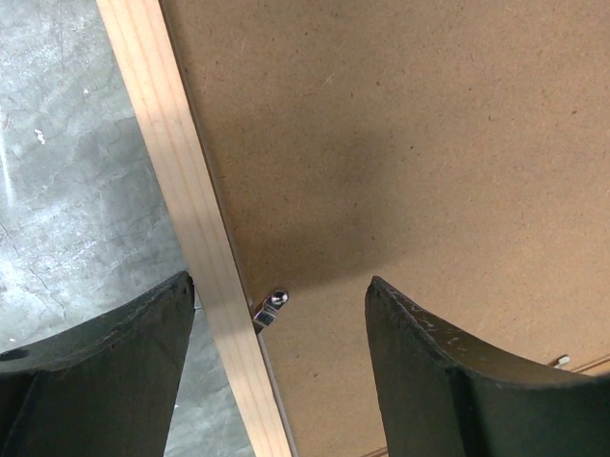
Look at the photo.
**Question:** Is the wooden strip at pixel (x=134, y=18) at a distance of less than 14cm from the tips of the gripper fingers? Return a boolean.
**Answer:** True

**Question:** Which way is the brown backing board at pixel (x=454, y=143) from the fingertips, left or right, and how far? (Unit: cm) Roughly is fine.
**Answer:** 7 to the right

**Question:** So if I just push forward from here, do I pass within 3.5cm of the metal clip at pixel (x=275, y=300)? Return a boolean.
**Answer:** True

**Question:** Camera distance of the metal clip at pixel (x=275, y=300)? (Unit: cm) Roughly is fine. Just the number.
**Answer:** 16

